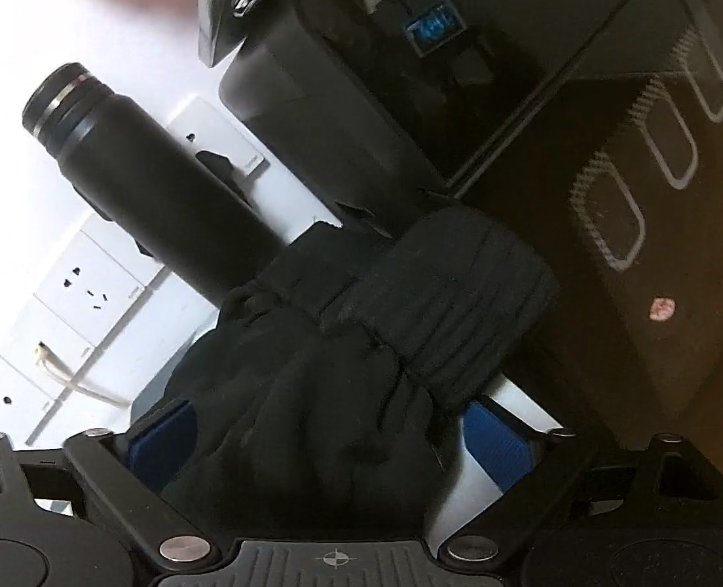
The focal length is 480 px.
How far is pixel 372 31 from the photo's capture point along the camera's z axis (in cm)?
13.8

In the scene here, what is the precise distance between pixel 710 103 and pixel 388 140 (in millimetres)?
223

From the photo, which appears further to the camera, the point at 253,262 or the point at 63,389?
the point at 63,389

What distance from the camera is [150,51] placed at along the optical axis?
1.280 ft

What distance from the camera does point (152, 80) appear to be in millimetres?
400

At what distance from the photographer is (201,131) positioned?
16.78 inches

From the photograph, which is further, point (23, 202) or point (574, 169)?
point (23, 202)

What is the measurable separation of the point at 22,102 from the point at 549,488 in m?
0.507

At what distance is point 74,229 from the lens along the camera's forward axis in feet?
1.364

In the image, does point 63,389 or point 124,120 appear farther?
point 63,389

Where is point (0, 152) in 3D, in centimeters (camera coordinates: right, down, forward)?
(-35.1, -13.8, 36.8)

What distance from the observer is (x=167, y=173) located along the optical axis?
1.126ft

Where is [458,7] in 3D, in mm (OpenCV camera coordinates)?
(35, -97, 145)

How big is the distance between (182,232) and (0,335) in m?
0.266

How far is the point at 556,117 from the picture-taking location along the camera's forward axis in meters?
0.176

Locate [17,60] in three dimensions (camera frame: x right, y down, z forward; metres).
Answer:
(-0.330, -0.227, 0.346)

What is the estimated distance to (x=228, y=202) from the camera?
1.222 ft

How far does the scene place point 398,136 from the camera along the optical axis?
155 mm

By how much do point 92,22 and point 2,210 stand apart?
20.5 centimetres

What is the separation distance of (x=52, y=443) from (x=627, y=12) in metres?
0.641

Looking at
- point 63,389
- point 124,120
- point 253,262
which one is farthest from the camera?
point 63,389

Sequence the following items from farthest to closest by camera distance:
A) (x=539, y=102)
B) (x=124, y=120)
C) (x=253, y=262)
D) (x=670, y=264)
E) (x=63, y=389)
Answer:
1. (x=63, y=389)
2. (x=253, y=262)
3. (x=124, y=120)
4. (x=670, y=264)
5. (x=539, y=102)

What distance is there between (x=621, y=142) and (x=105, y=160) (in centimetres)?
34.0
